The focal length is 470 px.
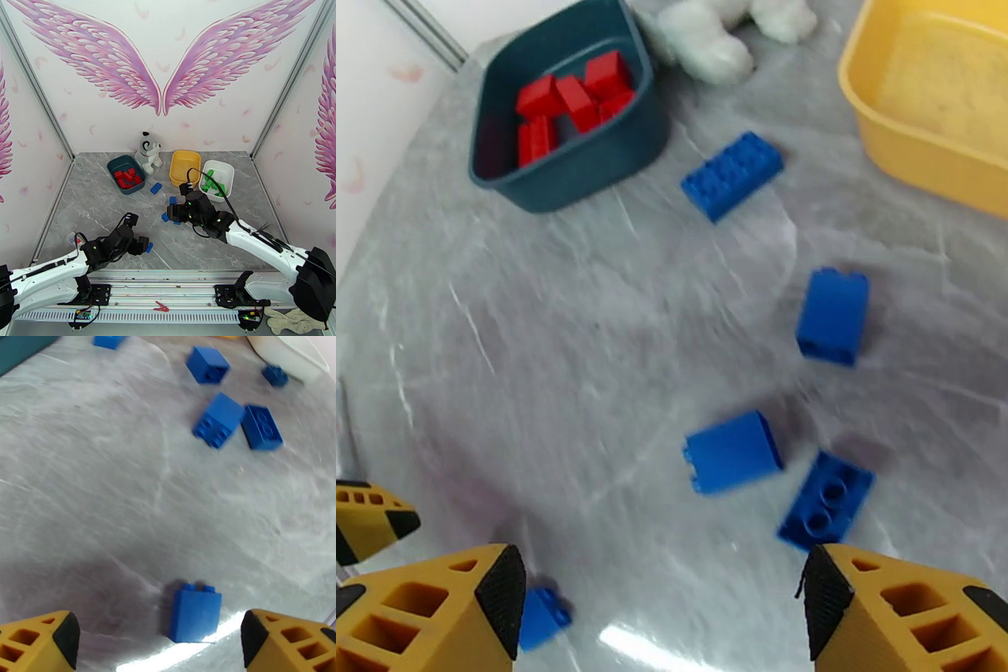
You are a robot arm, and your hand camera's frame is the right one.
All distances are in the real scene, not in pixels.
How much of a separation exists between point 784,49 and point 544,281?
28.4cm

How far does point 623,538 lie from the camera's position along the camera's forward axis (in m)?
0.253

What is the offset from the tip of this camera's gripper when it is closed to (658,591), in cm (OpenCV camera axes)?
(-0.6, 9.4, 14.5)

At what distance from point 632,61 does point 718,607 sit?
0.450m

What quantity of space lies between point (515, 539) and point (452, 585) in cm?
23.9

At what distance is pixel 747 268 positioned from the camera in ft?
0.927

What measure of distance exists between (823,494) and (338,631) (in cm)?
20.5

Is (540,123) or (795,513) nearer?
(795,513)

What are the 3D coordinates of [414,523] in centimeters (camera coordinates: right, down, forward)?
(-16.0, 11.7, 23.9)

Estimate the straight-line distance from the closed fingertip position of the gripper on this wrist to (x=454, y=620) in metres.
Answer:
0.048

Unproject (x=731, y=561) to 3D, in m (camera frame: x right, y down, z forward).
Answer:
(0.032, 0.120, 0.228)

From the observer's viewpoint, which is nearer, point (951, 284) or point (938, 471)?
point (938, 471)

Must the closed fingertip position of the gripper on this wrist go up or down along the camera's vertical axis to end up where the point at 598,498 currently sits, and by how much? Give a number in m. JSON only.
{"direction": "down", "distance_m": 0.048}

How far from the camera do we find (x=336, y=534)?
0.674ft

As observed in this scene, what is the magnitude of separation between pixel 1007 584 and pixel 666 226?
312 mm

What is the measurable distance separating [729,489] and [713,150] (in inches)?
9.18

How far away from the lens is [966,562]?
0.587 ft

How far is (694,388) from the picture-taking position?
10.60 inches

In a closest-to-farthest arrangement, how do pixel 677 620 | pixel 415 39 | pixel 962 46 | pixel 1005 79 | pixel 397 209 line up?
pixel 677 620, pixel 1005 79, pixel 962 46, pixel 397 209, pixel 415 39

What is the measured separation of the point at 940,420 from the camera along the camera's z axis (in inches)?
8.30

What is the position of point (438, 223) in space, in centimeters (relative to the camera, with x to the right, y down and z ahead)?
(-24.3, -11.9, 43.2)

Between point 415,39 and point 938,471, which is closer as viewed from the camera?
point 938,471

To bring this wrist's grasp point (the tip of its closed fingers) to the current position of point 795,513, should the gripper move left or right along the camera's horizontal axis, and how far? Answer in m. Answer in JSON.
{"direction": "right", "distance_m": 0.060}

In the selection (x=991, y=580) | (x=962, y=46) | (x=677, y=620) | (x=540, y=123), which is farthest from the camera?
(x=540, y=123)

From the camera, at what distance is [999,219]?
228 millimetres

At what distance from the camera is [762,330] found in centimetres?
26.5

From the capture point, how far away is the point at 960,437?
204 mm
